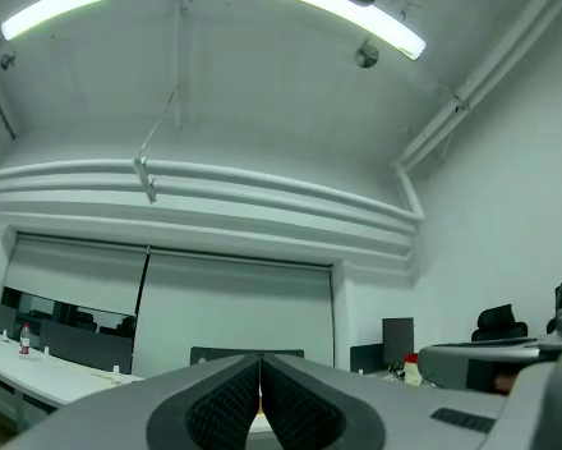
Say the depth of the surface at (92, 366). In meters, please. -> 0.73 m
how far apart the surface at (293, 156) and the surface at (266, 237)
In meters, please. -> 1.11 m
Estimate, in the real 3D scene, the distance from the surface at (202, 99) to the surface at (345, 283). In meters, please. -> 2.49 m
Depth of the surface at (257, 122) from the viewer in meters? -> 2.25 m
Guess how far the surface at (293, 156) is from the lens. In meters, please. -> 2.29 m
